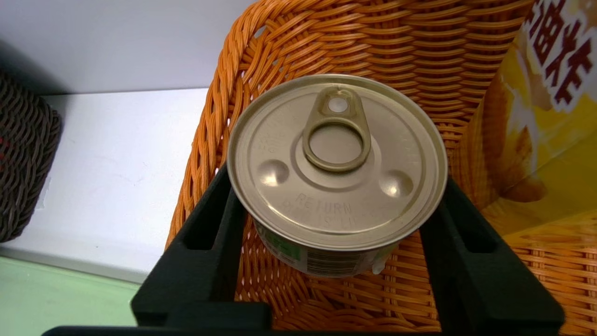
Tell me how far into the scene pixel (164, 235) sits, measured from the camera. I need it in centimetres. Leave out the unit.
23.3
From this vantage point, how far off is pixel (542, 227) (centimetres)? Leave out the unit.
9.7
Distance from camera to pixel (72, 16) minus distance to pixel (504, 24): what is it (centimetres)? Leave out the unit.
6.7
